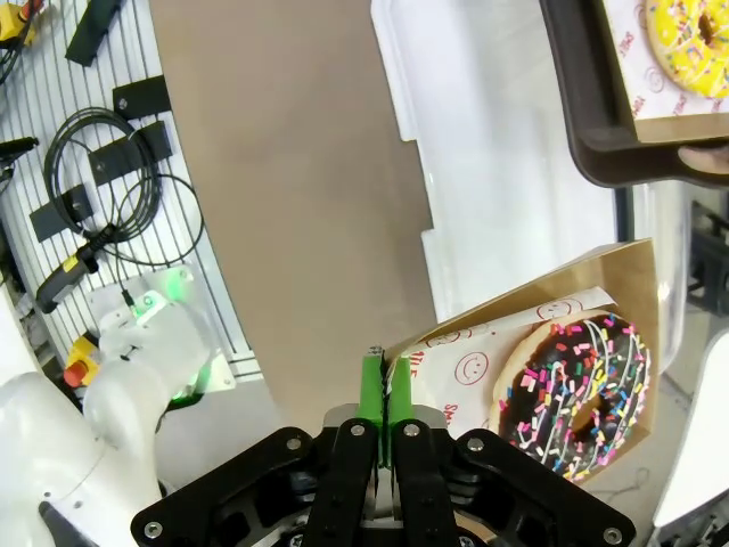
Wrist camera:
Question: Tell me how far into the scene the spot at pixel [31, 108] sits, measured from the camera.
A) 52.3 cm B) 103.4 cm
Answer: A

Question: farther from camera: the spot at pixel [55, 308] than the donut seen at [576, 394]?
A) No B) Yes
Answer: B

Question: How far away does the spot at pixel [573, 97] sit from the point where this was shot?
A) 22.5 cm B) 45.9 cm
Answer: A

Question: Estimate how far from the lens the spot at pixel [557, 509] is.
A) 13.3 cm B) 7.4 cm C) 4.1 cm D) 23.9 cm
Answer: B

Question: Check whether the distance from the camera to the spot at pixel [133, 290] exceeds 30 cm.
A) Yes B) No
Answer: A

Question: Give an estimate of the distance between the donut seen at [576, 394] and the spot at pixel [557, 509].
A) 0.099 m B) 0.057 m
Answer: A

